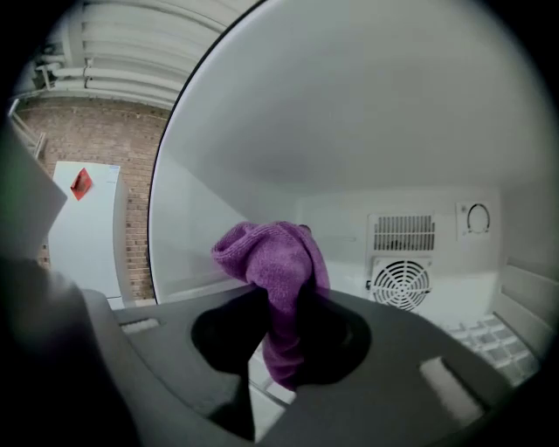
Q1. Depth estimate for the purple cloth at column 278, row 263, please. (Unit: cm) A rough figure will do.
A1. Close to 9 cm.

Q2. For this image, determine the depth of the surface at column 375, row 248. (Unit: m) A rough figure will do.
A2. Roughly 0.16 m from the viewpoint.

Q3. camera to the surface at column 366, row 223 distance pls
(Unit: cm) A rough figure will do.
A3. I'd estimate 17 cm.

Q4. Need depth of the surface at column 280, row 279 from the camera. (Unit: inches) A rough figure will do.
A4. That's 3 in.

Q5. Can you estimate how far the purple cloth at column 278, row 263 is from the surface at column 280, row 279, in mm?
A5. Just about 11 mm.

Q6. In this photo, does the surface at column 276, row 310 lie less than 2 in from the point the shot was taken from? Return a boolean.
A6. False

